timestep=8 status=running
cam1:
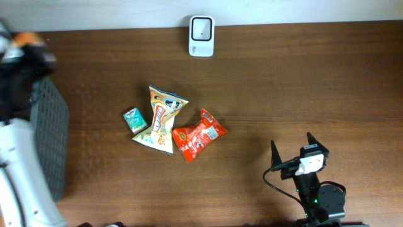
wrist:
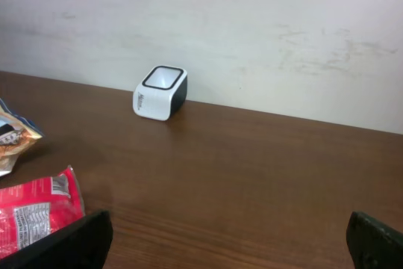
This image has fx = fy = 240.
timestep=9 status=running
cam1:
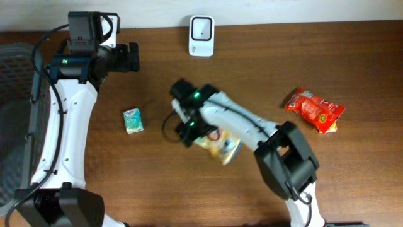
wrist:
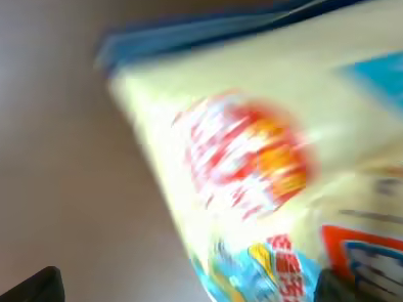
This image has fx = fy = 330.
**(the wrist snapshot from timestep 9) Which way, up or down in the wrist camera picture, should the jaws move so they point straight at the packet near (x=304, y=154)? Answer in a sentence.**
Aiming the end effector at the packet near (x=304, y=154) requires, in the camera image, a move up.

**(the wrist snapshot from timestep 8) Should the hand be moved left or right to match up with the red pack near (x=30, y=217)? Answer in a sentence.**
Measured against the claw, the red pack near (x=30, y=217) lies left.

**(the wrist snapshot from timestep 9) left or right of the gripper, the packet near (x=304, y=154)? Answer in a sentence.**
To center on the packet near (x=304, y=154), the arm must translate right.

